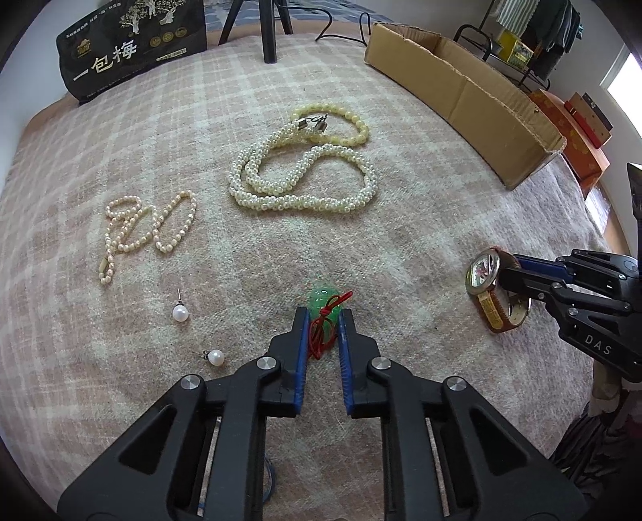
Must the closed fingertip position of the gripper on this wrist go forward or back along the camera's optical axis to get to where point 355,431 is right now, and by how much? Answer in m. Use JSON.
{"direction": "back", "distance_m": 0.027}

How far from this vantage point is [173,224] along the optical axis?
0.133 meters

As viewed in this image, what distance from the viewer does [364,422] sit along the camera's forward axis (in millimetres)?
106

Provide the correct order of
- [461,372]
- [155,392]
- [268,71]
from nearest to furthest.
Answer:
1. [155,392]
2. [461,372]
3. [268,71]

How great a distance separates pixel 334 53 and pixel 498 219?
29.0cm

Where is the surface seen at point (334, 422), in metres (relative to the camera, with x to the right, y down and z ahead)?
(0.006, 0.086, 0.105)

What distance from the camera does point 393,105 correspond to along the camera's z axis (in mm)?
212

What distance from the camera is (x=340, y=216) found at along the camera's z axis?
5.90 inches

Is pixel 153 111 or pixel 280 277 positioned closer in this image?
pixel 280 277

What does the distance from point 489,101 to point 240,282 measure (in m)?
0.249

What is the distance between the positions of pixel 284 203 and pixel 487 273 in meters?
0.134

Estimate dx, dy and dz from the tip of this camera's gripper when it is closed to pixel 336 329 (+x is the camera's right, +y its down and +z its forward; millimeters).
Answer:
(7, 3, -11)

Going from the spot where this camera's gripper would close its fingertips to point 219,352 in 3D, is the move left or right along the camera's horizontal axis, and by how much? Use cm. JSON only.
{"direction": "left", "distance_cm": 5.0}

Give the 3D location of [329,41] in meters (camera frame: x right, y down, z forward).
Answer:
(0.012, -0.329, 0.280)

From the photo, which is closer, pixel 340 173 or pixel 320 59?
pixel 340 173

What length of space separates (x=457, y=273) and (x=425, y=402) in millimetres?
106

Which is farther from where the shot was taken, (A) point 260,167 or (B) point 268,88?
(B) point 268,88

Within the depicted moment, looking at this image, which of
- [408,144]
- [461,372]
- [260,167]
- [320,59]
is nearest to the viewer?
[461,372]

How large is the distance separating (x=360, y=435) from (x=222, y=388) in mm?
82

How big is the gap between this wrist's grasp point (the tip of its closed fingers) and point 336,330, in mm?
14

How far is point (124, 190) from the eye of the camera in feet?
0.450

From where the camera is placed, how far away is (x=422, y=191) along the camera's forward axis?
167 millimetres

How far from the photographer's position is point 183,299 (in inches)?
4.62

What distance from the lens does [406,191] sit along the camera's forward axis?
0.165 metres

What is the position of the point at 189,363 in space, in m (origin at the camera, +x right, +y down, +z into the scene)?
(-0.068, 0.057, 0.106)

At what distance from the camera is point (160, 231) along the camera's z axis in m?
0.130

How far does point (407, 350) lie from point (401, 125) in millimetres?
189
